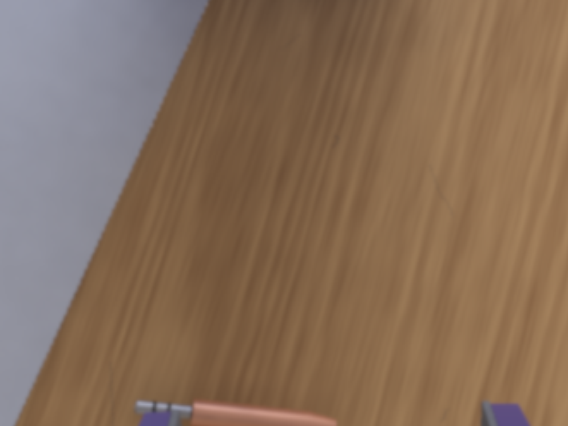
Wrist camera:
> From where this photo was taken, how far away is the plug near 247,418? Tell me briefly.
I'd estimate 20.4 cm.
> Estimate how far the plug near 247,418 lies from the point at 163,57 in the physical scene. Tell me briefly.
Roughly 9.5 cm in a straight line.
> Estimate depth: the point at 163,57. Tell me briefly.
Roughly 22.5 cm.
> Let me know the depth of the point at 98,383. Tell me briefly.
I'd say 20.8 cm.
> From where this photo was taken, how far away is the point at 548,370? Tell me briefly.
Roughly 22.3 cm.
